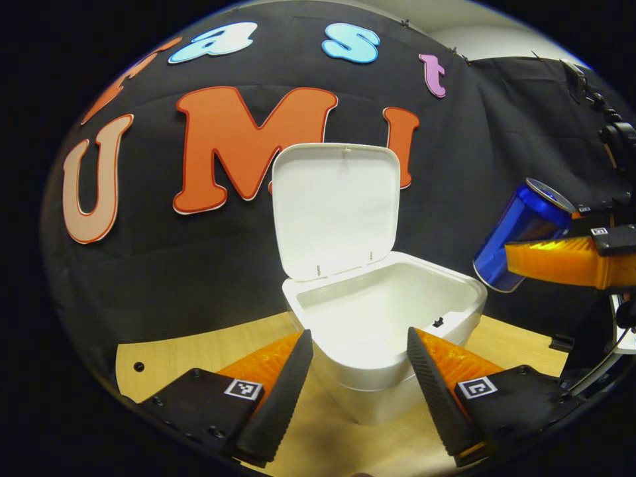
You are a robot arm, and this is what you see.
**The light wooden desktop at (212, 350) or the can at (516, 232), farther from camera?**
The light wooden desktop.

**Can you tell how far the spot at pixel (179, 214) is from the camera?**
420 millimeters.

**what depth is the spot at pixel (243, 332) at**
563 millimeters.

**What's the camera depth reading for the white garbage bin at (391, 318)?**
385 millimeters.

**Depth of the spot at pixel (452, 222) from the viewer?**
736 millimeters.

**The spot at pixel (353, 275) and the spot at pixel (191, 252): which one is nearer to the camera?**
The spot at pixel (353, 275).

